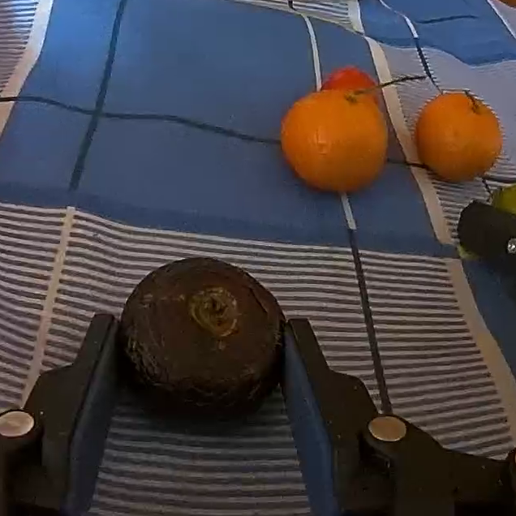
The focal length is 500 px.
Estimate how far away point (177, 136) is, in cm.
18.1
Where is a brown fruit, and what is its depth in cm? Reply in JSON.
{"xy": [201, 339], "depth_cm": 10.6}
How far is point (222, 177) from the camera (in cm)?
17.2
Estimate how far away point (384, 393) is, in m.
0.123
